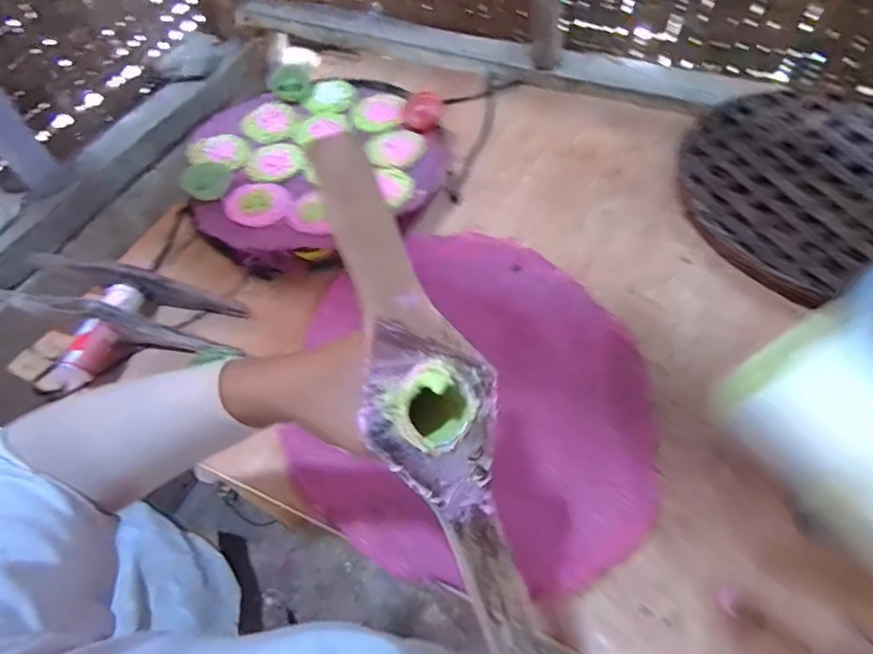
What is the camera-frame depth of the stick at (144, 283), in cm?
61.8
